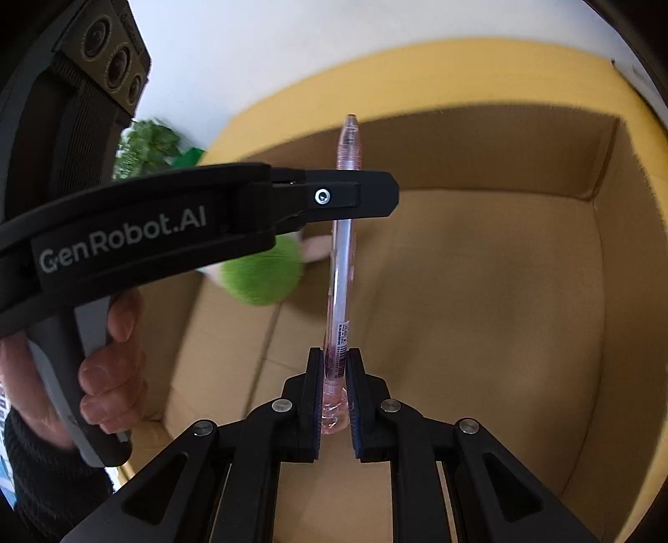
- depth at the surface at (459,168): 5.9 inches
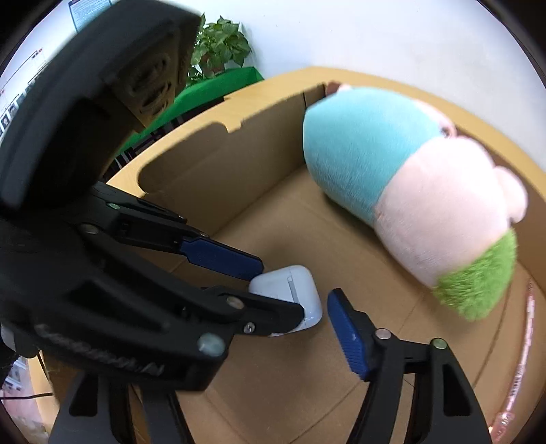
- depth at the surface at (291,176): 8.0 inches
